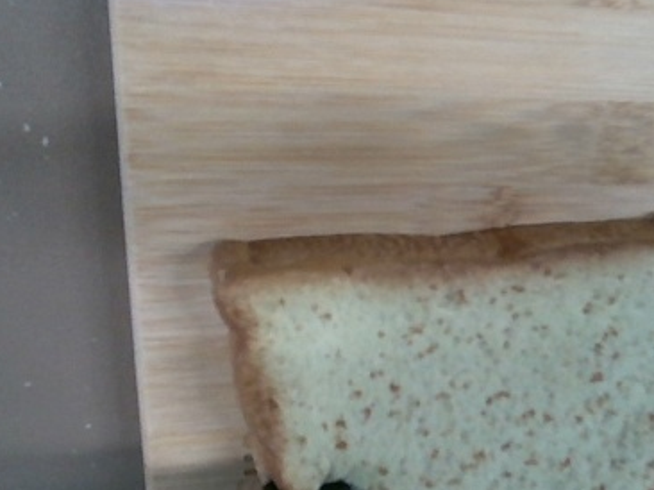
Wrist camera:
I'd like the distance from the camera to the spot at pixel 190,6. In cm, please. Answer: about 13.2cm
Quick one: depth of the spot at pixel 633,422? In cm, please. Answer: about 14.7cm
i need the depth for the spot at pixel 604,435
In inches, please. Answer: about 5.8in
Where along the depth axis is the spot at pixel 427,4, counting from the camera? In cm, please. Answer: about 13.9cm
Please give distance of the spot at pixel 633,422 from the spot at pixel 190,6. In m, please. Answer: about 0.126m
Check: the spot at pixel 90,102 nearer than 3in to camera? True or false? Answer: false
